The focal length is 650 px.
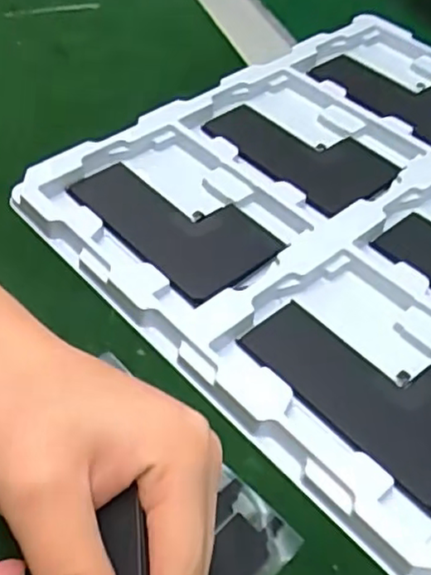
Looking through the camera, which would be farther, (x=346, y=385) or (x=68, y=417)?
(x=346, y=385)

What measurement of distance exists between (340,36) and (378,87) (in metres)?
0.049

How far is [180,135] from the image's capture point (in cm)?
39.4

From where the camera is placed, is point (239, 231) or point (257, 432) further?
point (239, 231)

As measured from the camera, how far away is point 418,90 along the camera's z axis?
46.1 centimetres

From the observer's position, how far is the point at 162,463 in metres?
0.168

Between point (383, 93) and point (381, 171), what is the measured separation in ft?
0.329

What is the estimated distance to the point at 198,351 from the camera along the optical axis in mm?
286

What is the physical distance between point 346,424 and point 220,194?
150 mm

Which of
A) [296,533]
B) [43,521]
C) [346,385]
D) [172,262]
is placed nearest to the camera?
[43,521]

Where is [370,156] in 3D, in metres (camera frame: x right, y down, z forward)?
(0.092, -0.079, 0.401)

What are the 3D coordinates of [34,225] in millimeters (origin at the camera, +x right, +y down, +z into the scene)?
(-95, -32, 332)

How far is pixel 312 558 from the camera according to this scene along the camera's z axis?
244 mm

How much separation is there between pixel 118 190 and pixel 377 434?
0.189 m

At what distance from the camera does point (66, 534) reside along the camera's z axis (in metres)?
0.155

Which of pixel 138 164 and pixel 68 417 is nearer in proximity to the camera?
pixel 68 417

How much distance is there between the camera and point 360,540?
24.5cm

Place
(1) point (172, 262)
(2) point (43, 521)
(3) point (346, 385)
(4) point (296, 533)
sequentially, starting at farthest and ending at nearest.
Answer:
(1) point (172, 262), (3) point (346, 385), (4) point (296, 533), (2) point (43, 521)

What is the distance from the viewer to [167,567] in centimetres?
16.5

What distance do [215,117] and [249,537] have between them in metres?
0.268

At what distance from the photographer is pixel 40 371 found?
0.184 metres

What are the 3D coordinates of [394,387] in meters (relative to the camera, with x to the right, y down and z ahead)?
(0.078, 0.044, 0.292)

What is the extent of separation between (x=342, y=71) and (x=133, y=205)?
204 mm
